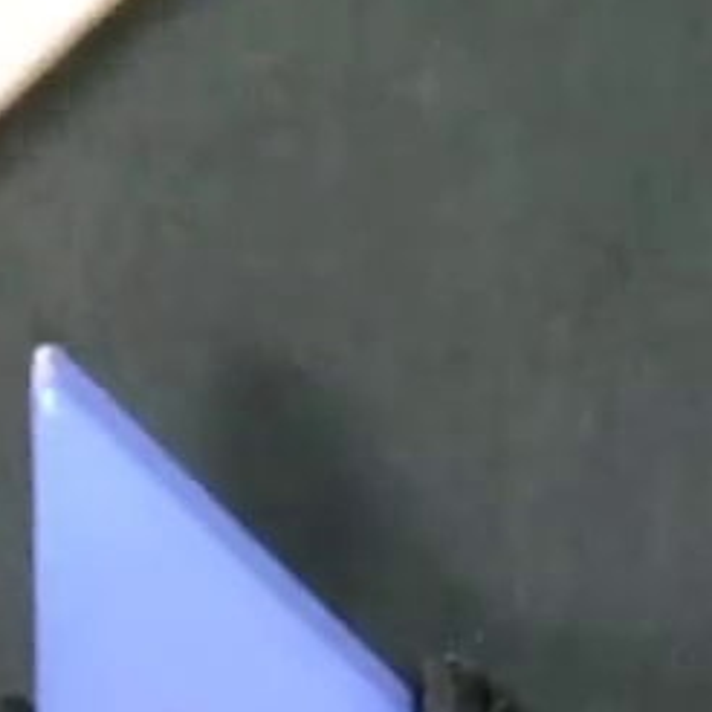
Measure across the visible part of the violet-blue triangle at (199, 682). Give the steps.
Actual size ≈ 3.5 cm
Opposite edges: (35, 686), (399, 678)
Size in pixels = √((399 - 35)² + (686 - 678)²) = 364 px
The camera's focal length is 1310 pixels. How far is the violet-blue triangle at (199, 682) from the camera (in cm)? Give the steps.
Distance = focal length × actual size / size in pixels = 1310 × 3.5 / 364 = 12.6 cm
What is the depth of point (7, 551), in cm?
13.3
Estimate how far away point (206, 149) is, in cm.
11.6
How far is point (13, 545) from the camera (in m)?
0.13
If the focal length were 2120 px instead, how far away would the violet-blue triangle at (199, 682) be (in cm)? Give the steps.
Distance = focal length × actual size / size in pixels = 2120 × 3.5 / 364 = 20.4 cm
